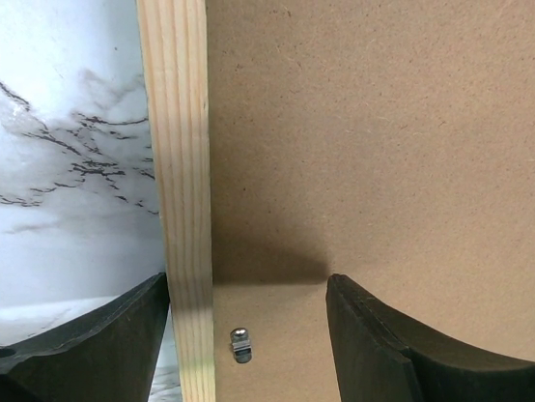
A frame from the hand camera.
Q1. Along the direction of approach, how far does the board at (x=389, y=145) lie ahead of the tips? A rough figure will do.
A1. about 27 mm

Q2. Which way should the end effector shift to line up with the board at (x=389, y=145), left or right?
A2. right

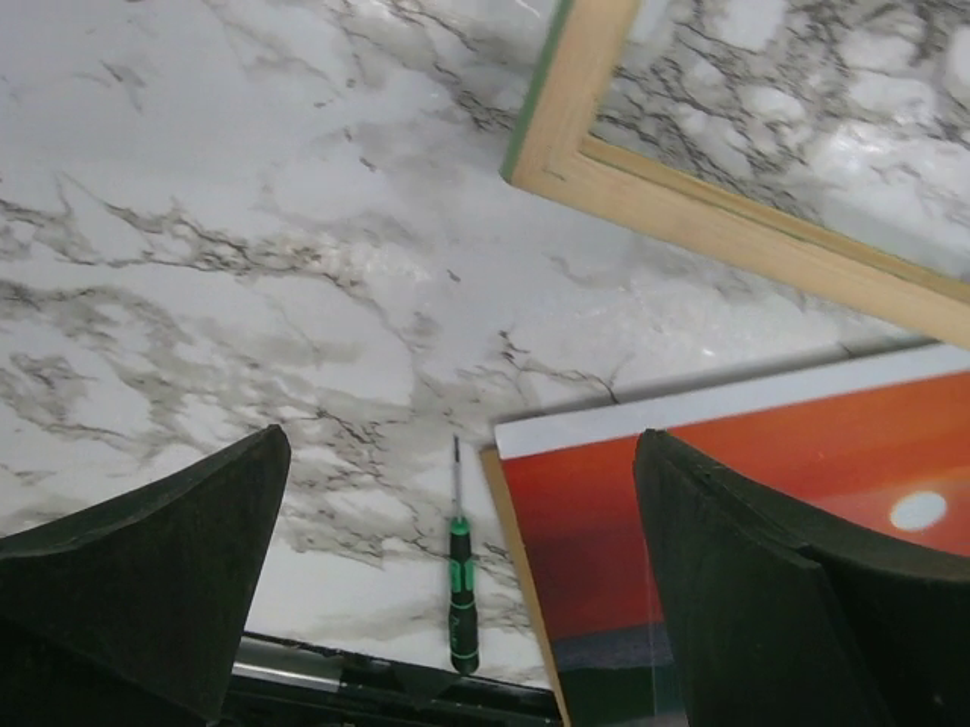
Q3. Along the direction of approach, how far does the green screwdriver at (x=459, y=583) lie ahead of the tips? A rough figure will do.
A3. about 30 mm

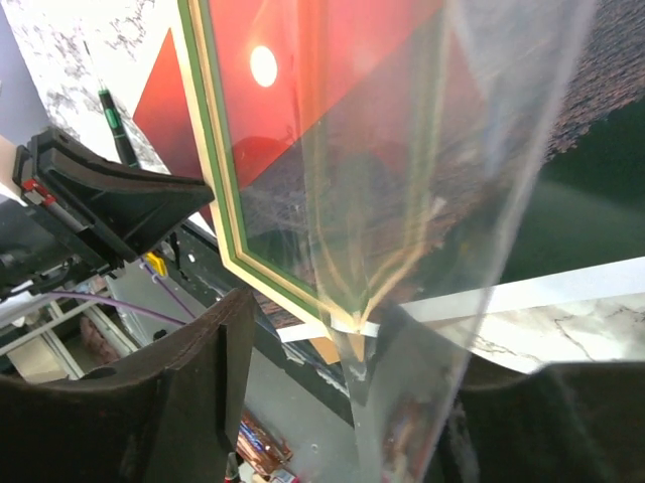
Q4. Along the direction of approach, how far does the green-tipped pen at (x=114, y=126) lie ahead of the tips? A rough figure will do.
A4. about 311 mm

